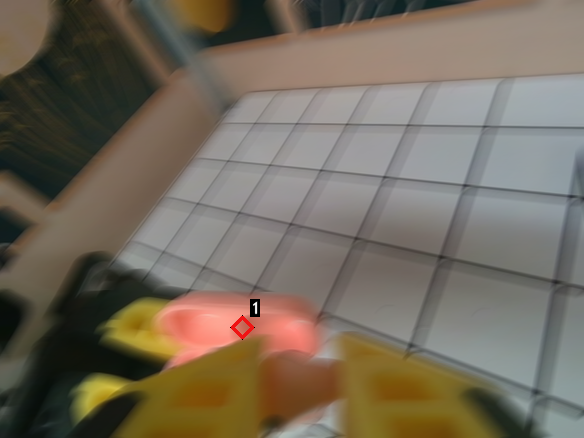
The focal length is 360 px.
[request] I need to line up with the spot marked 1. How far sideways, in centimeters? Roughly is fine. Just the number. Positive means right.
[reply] -2
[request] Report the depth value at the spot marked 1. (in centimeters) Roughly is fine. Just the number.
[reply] 12
